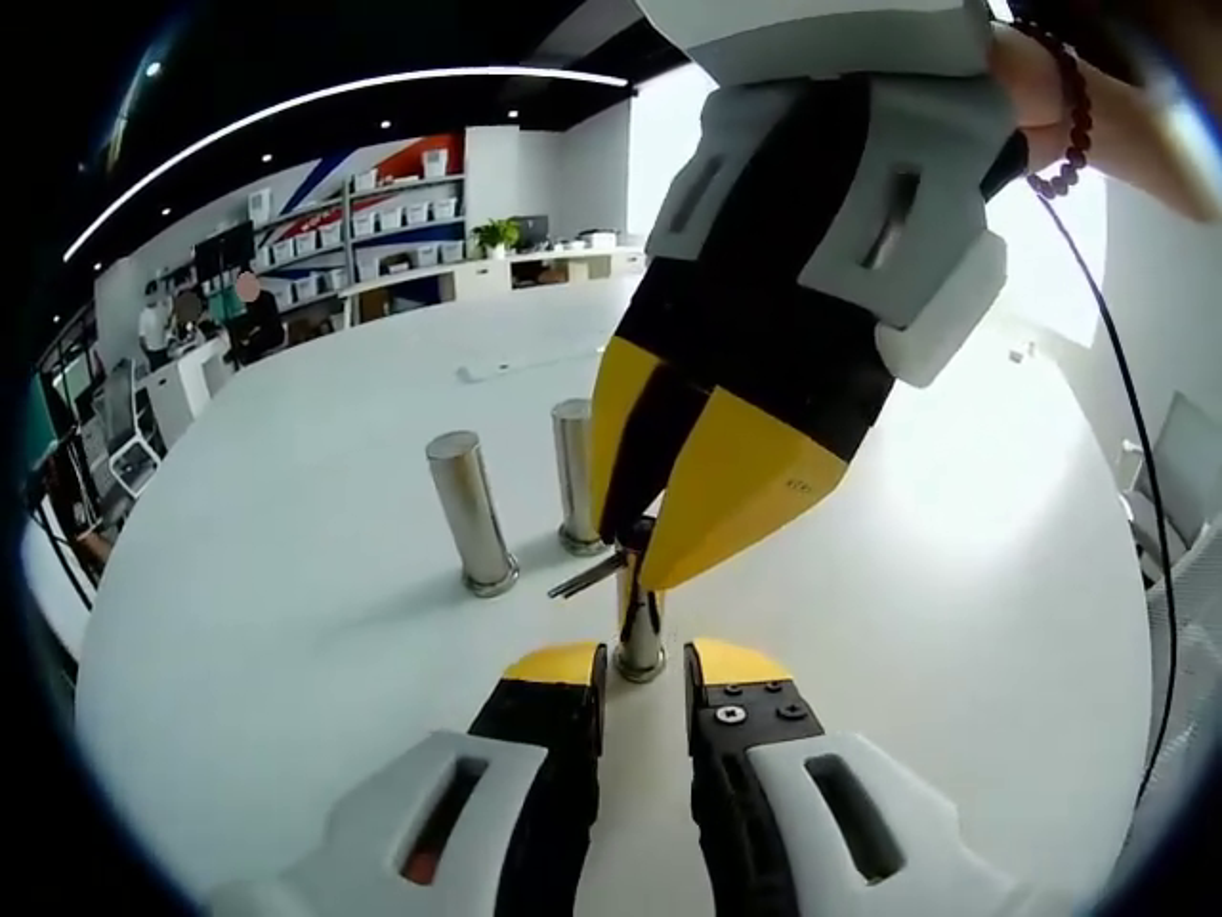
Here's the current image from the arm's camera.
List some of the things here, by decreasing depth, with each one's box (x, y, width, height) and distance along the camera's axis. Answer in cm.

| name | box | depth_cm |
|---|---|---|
| white storage bin | [439, 241, 25, 23] | 406.6 |
| white storage bin | [411, 243, 28, 24] | 388.5 |
| white storage bin | [357, 258, 23, 25] | 354.2 |
| white storage bin | [422, 149, 27, 31] | 335.9 |
| computer monitor | [512, 216, 38, 34] | 319.5 |
| white storage bin | [319, 220, 23, 28] | 304.2 |
| green potted plant | [474, 220, 45, 40] | 272.9 |
| silver metal cylinder | [552, 399, 55, 157] | 17.4 |
| silver metal cylinder | [426, 430, 93, 168] | 12.4 |
| silver metal cylinder | [613, 544, 53, 140] | 11.7 |

